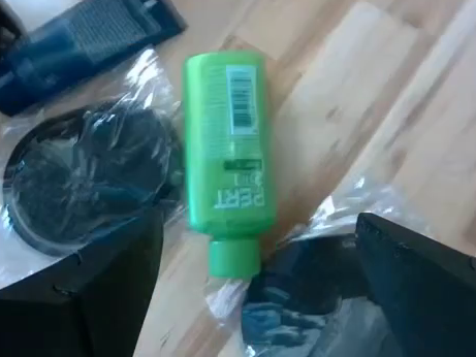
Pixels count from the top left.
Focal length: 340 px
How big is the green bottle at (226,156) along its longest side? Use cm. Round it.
10
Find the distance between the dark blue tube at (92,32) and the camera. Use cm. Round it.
17
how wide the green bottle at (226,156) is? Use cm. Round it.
4
